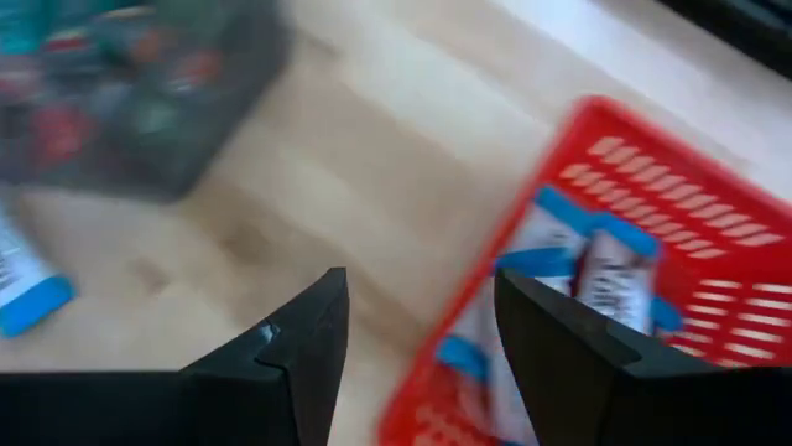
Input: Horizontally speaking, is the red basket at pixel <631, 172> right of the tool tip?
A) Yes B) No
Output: A)
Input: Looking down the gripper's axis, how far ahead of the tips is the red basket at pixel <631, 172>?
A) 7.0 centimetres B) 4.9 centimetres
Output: A)
